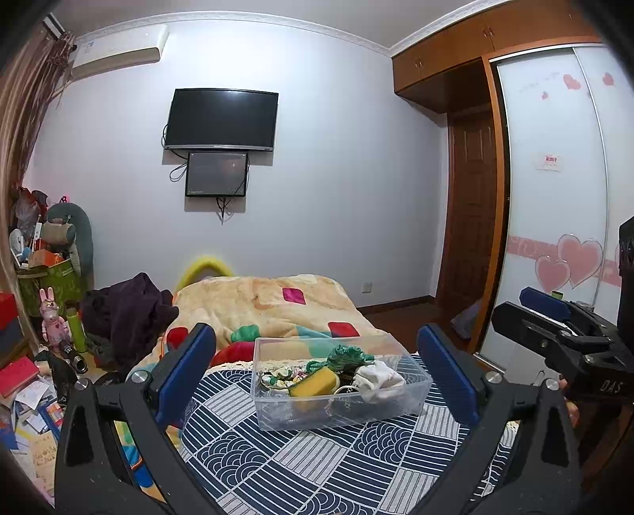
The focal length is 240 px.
Report the depth value at the spot at pixel (x=255, y=212). I need it in m.
Depth: 1.597 m.
quick q: the spot at pixel (x=257, y=356) under 0.2 m from the cam? Yes or no?
No.
Say which is more distant from the camera: the spot at pixel (x=489, y=285) or the spot at pixel (x=283, y=353).
The farther one is the spot at pixel (x=489, y=285).
So is the spot at pixel (x=253, y=148) further from the camera than 1.9 m, would you say? Yes or no?
No.
Of the spot at pixel (x=296, y=455) and the spot at pixel (x=167, y=132), which has the smaller depth?
The spot at pixel (x=296, y=455), by the look of it.
What is the Euclidean distance between the spot at pixel (x=257, y=356) and the spot at pixel (x=489, y=285) in m?
It's about 1.371 m.
